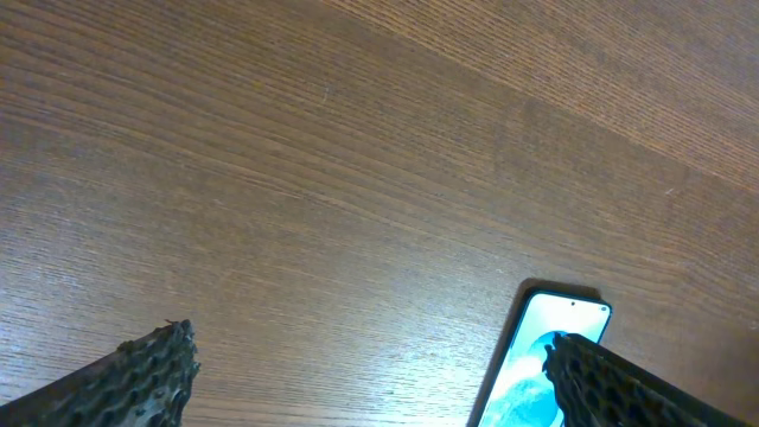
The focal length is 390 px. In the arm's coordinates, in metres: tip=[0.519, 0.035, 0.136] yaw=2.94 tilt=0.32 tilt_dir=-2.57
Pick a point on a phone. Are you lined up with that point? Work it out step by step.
Phone: at (520, 403)
Where the gripper would land: (323, 214)
Error right in the image ≈ 0.149 m
Error up in the image ≈ -0.158 m
Image right, in the arm's axes = (cos(yaw), sin(yaw)) = (cos(2.94), sin(2.94)) = (-0.980, 0.200)
Image up, in the arm's axes = (-sin(yaw), cos(yaw)) = (-0.200, -0.980)
Move = error right · image right + error up · image up = 0.149 · (-0.980, 0.200) + (-0.158) · (-0.200, -0.980) = (-0.114, 0.185) m
Target = tip + move = (0.519, 0.035) + (-0.114, 0.185) = (0.405, 0.220) m
Distance to move = √((-0.114)² + 0.185²) = 0.217 m
Lined up (within 0.02 m)? 0.217 ≥ 0.02, so no
